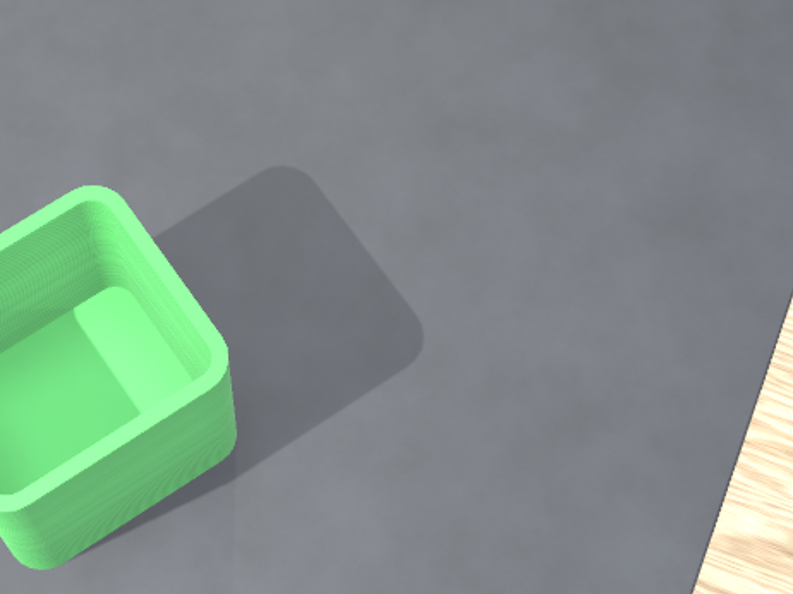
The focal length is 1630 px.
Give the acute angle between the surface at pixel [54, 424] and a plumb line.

90 deg

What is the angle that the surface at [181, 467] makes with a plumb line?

0 deg

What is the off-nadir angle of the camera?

23 deg

